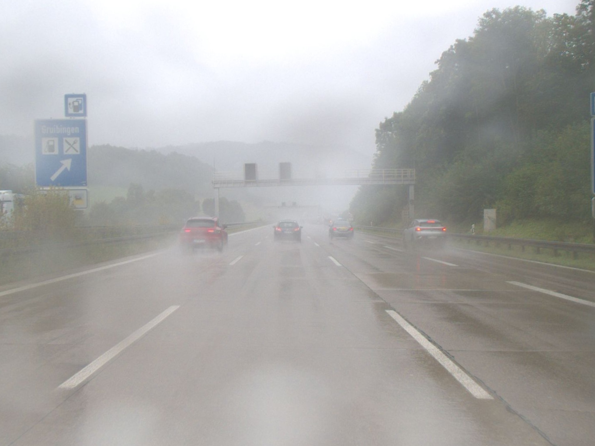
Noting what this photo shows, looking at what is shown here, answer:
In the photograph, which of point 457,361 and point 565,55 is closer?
point 457,361

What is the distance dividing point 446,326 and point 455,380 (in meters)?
3.53

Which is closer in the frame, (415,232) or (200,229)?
(200,229)

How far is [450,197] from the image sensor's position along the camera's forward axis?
5661 cm

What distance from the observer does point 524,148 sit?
27.6 m

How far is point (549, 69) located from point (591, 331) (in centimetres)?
964

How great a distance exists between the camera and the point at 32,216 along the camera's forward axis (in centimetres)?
2663

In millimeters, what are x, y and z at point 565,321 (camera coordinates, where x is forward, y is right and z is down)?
(27108, 10327, 3628)

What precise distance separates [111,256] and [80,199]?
7.71 ft

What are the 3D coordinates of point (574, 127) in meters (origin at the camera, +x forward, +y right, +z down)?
(25.91, 10.21, -3.35)

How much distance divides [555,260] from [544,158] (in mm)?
3841

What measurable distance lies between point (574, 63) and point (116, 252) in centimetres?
1839

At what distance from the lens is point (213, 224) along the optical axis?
30437 mm

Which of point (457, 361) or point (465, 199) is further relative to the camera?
point (465, 199)

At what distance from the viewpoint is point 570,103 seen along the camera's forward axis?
88.5 ft

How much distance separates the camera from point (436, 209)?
205ft

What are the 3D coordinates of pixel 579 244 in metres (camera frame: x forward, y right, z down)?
(26.00, 10.43, 0.75)

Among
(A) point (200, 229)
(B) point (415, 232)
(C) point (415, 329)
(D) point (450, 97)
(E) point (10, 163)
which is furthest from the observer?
(D) point (450, 97)

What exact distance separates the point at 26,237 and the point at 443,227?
2086 cm

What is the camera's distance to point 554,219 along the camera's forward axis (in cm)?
2739

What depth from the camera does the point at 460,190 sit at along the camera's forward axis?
5737 cm

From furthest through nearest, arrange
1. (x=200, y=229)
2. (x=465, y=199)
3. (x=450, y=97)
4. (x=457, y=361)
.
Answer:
(x=450, y=97), (x=465, y=199), (x=200, y=229), (x=457, y=361)

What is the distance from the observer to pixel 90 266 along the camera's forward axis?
2704 centimetres
